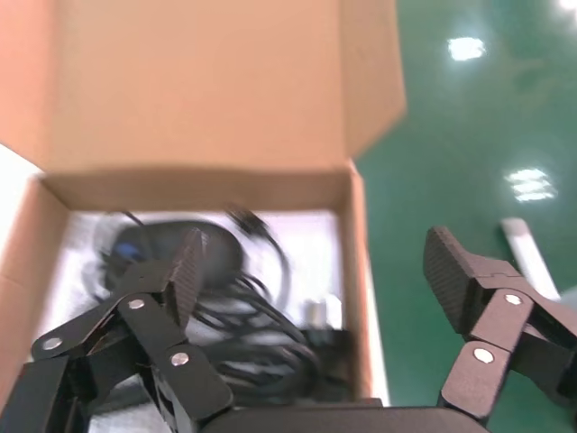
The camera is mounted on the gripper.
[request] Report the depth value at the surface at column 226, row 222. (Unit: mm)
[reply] Around 314 mm
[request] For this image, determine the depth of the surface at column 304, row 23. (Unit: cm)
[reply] Around 28.3 cm
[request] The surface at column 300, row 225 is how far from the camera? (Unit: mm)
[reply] Around 313 mm
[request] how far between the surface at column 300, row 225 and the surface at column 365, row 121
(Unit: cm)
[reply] Around 9.5 cm
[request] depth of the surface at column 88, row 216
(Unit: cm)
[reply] Around 31.3 cm
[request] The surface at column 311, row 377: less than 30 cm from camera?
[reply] Yes
